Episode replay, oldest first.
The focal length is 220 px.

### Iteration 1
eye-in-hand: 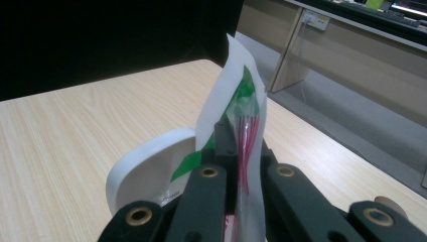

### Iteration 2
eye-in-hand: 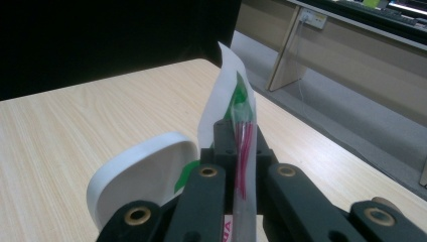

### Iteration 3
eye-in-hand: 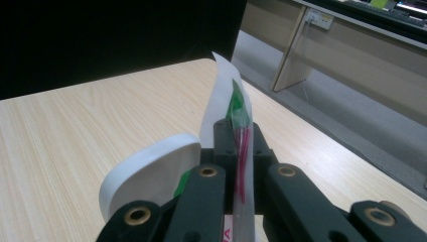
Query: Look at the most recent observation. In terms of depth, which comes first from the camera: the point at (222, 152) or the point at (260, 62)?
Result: the point at (222, 152)
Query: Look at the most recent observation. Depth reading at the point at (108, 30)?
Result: 87.0 centimetres
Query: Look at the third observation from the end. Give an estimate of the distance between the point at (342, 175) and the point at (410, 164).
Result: 161.1 centimetres
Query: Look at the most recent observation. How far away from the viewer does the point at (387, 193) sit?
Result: 37.1 centimetres
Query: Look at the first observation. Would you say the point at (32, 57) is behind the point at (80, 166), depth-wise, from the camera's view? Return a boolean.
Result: true
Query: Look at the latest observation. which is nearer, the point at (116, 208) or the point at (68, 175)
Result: the point at (116, 208)
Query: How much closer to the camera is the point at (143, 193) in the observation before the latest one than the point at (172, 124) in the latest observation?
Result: 26.8 centimetres
